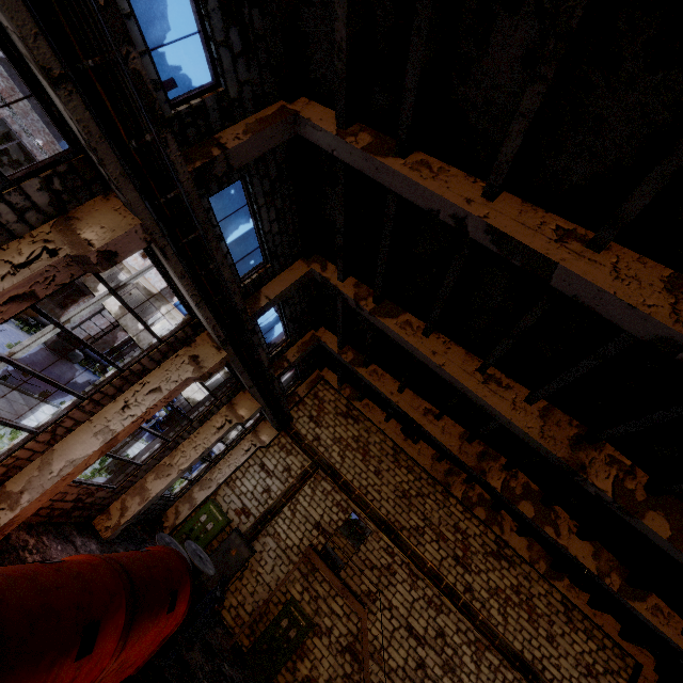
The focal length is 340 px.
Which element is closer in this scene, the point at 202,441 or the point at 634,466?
the point at 634,466

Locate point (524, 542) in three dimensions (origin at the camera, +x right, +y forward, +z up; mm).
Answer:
(7888, 14719, -8670)

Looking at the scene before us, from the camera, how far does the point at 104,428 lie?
816cm

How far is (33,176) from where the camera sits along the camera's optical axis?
4711 millimetres

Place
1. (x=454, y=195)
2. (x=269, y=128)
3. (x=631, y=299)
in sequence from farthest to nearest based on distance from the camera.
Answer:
1. (x=269, y=128)
2. (x=454, y=195)
3. (x=631, y=299)

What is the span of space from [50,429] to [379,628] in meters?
13.8

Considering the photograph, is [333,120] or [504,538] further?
[504,538]

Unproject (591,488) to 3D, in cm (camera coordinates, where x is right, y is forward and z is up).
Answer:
(572, 780, -335)

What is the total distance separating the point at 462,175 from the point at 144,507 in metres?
13.4

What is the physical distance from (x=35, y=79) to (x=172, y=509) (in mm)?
15867

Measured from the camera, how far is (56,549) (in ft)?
29.4

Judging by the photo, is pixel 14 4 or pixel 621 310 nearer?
pixel 14 4

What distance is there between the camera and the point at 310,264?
10.6 meters

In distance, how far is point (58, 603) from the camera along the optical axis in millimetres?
4863

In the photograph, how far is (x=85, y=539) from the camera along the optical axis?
33.6ft

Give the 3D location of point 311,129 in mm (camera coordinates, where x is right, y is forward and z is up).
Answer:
(-588, 6602, 4095)

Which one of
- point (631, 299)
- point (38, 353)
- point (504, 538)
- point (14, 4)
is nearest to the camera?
point (14, 4)

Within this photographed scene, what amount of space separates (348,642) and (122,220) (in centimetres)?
1637

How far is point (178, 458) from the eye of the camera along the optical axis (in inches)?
479

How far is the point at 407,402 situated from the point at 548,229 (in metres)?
9.02

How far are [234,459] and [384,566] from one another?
8.19m

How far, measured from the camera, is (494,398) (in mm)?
8586

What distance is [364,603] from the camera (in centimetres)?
1401
